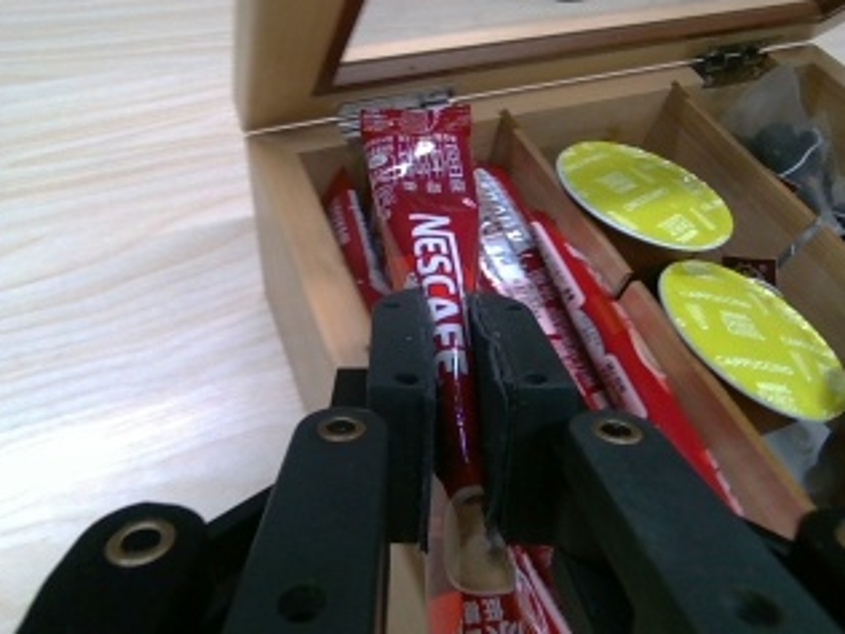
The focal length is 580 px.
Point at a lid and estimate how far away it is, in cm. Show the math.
Position in the image: (758, 346)
Edges: (676, 263), (831, 418)
Size in the image = sqrt((831 - 676)^2 + (418 - 263)^2) = 219 px
True size: about 5.1 cm
Distance from the camera = focal length * true size / size in the image = 580 * 5.1 / 219 = 13.5 cm
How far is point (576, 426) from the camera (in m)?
0.071
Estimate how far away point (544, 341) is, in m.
0.086
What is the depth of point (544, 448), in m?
0.076
